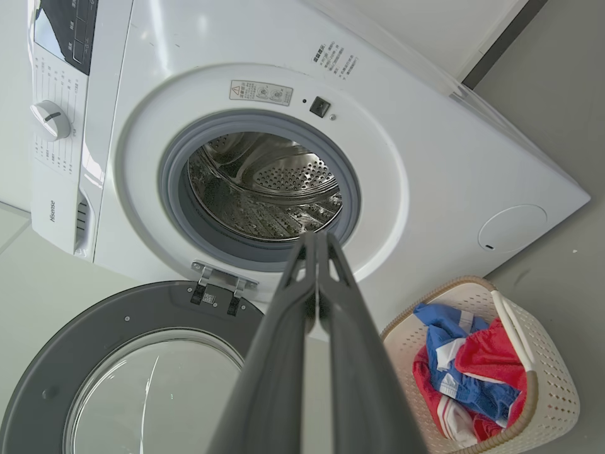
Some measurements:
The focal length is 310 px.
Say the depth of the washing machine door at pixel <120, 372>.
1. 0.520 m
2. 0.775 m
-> 1
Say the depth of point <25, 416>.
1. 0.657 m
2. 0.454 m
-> 2
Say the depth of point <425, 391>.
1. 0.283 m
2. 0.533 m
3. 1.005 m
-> 2
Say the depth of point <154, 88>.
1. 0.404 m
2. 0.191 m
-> 1
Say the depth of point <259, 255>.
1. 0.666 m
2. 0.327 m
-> 1
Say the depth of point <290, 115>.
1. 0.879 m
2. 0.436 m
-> 2
